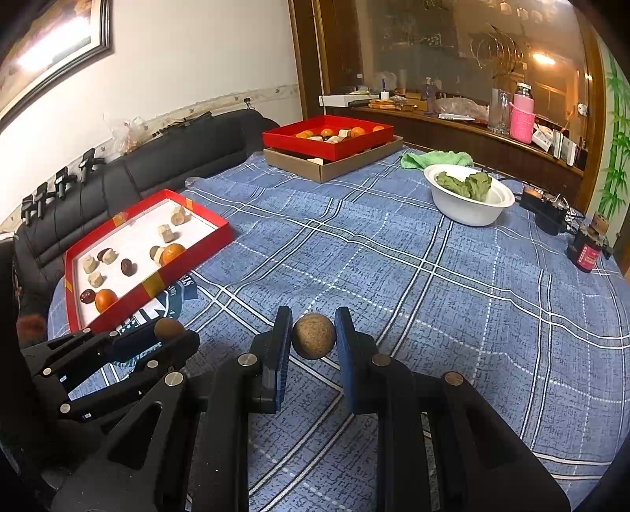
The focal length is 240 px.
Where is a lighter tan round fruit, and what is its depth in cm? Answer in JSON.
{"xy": [313, 336], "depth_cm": 10.6}
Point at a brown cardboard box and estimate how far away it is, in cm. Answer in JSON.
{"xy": [347, 166], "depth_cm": 45.4}
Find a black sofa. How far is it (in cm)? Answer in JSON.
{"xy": [157, 166], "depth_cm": 99.3}
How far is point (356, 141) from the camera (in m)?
0.453
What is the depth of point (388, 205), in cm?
34.7
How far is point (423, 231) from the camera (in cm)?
28.8
